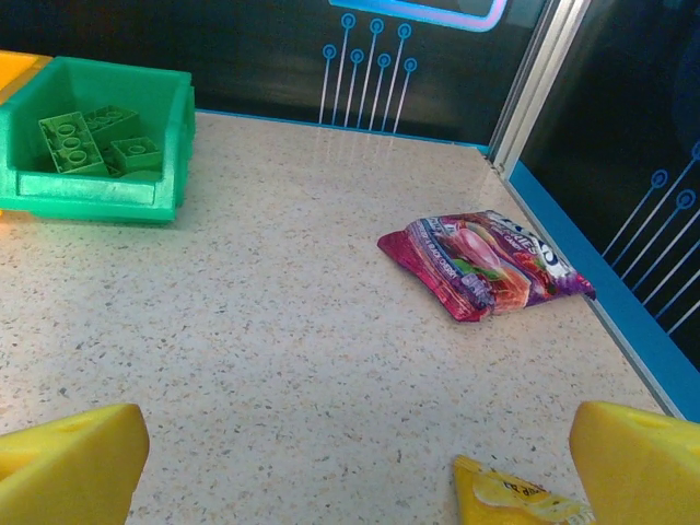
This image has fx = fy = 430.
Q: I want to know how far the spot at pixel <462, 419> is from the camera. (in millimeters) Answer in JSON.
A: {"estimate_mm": 268}
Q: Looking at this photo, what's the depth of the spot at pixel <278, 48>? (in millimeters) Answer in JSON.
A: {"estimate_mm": 543}
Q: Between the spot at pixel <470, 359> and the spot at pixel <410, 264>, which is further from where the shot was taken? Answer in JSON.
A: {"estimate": "spot at pixel <410, 264>"}
